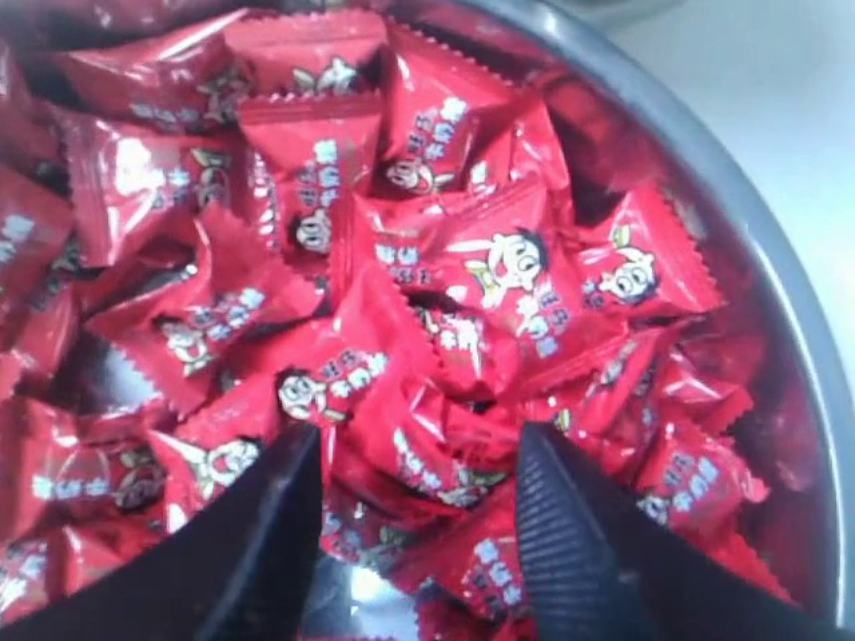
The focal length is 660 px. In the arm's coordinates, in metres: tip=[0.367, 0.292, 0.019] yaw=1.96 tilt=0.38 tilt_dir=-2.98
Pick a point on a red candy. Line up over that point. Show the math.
Red candy: pixel (298, 54)
Spot straight below the gripper: (419, 457)
Error right in the image ≈ -0.024 m
Error up in the image ≈ 0.078 m
Image right, in the arm's axes = (cos(yaw), sin(yaw)) = (cos(1.96), sin(1.96)) = (-0.379, 0.925)
Image up, in the arm's axes = (-sin(yaw), cos(yaw)) = (-0.925, -0.379)
Move = error right × image right + error up × image up = -0.024 × (-0.379, 0.925) + 0.078 × (-0.925, -0.379) = (-0.063, -0.052) m
Target = tip + move = (0.367, 0.292) + (-0.063, -0.052) = (0.304, 0.240) m
Length of the move = √((-0.063)² + (-0.052)²) = 0.082 m
Lined up before the move (within 0.02 m)? 0.082 ≥ 0.02, so no
